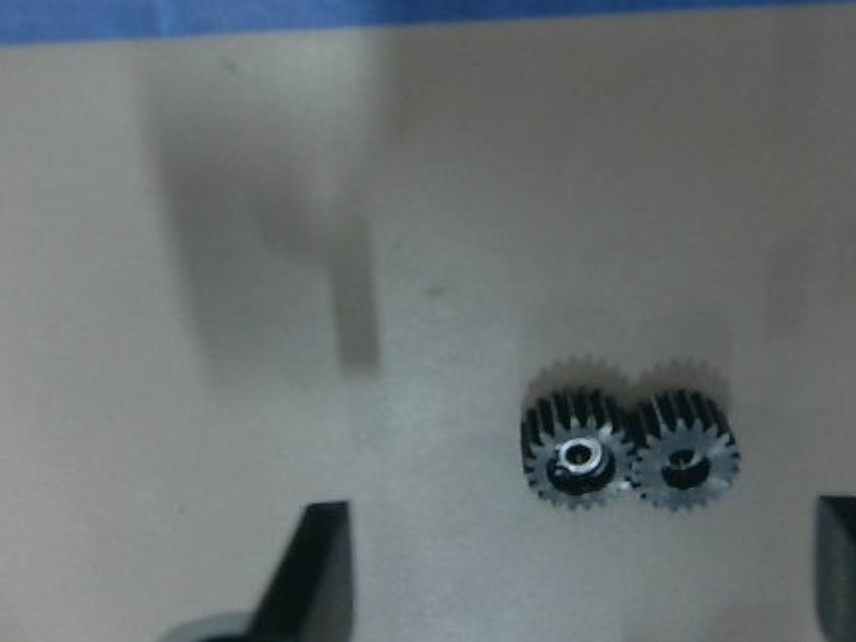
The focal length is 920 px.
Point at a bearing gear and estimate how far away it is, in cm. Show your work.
Location: (577, 480)
Opposite edges: (577, 389), (577, 506)
Apparent span = 506 - 389 = 117 px
Real span: about 2.2 cm
Depth = focal length * real span / apparent span = 920 * 2.2 / 117 = 17.3 cm
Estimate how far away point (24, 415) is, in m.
0.173
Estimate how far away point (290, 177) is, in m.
0.158
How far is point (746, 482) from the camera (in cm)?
19.1
